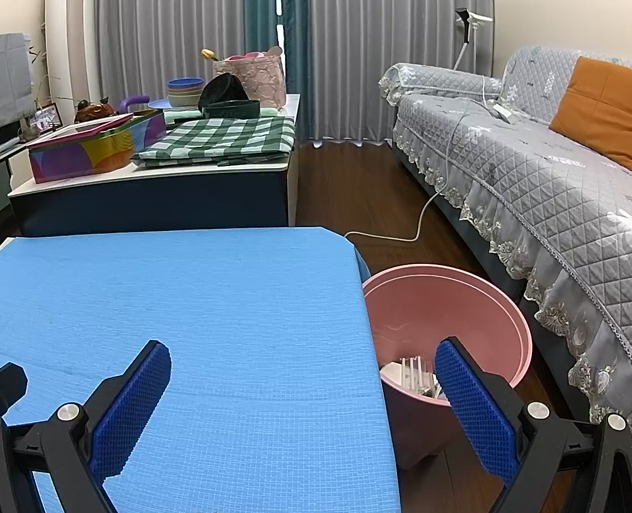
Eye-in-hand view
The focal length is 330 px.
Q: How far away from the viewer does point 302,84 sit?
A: 198.9 centimeters
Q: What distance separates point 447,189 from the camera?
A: 104.7 centimeters
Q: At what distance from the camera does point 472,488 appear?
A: 39.6 centimeters
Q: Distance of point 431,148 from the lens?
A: 116.6 centimeters
